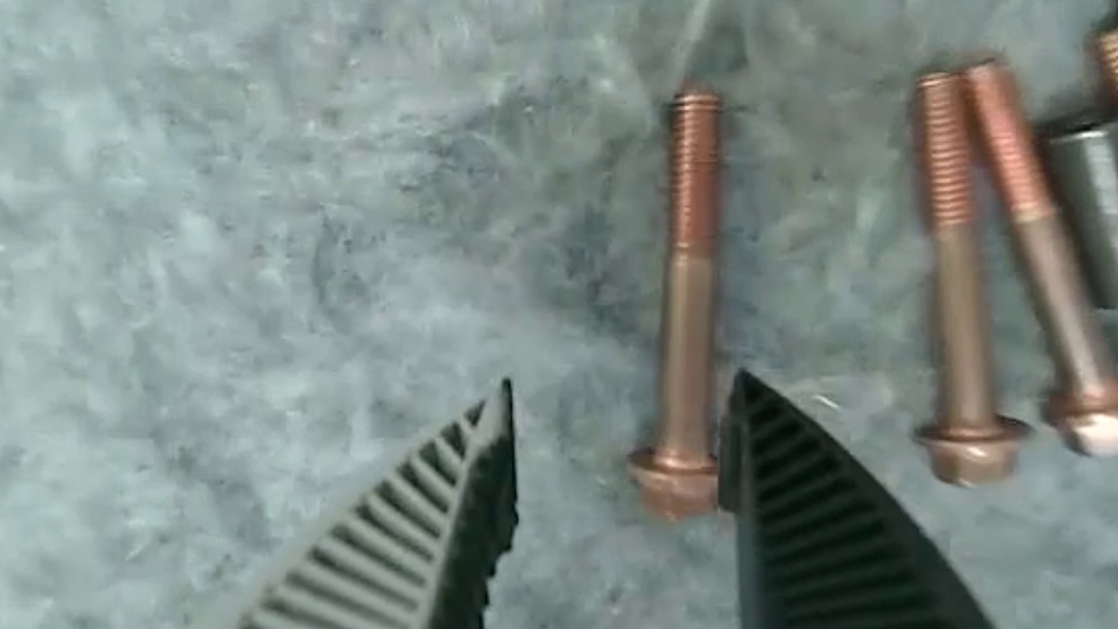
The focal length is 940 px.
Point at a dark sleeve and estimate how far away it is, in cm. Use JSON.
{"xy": [1106, 212], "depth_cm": 16.4}
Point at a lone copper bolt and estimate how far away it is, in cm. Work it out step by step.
Pixel: (685, 285)
Edges: (673, 515), (679, 94)
Apparent span = sqrt((679 - 673)**2 + (515 - 94)**2) = 421 px
Real span ~ 7.3 cm
Distance = focal length * real span / apparent span = 940 * 7.3 / 421 = 16.3 cm
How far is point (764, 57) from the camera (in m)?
0.162
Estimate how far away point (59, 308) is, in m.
0.162
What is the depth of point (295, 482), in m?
0.169
